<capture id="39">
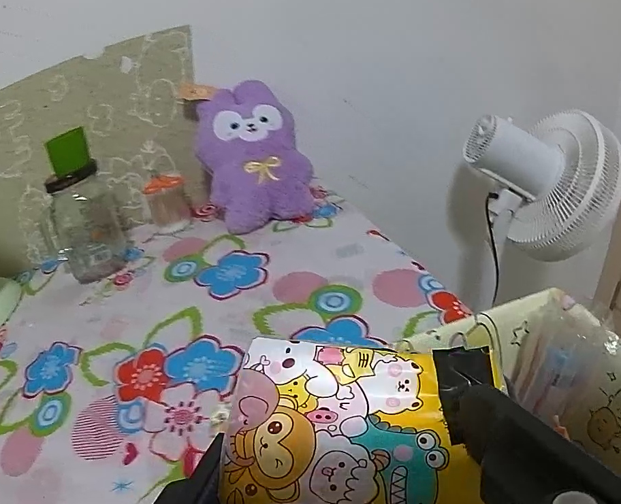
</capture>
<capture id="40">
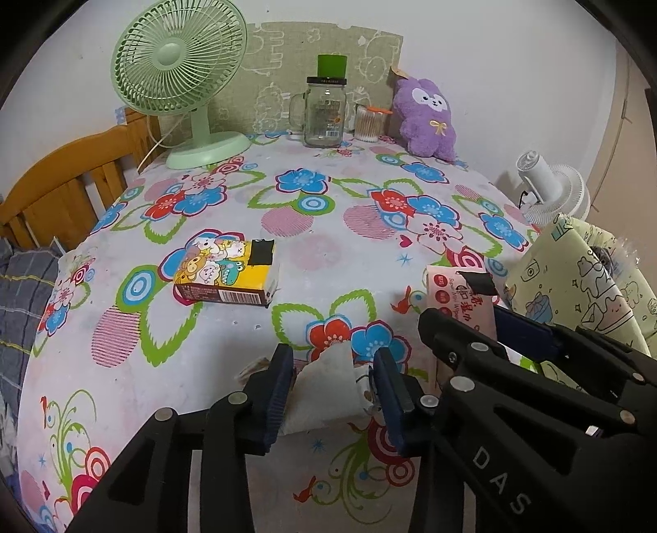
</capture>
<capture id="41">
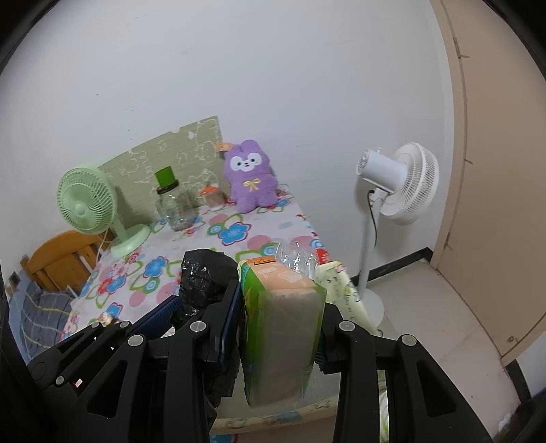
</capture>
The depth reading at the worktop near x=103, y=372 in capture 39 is 339 mm.
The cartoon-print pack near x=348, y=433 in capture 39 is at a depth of 95 mm.
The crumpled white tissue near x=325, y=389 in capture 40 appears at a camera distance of 99 mm.
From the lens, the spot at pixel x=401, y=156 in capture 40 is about 434 mm away.
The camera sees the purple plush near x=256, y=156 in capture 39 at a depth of 524 mm.
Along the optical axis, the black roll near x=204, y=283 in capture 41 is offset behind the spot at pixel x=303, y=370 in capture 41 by 47 mm.
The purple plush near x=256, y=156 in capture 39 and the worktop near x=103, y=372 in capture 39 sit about 314 mm from each other.
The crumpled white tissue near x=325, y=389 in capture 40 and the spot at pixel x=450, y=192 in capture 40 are 361 mm apart.
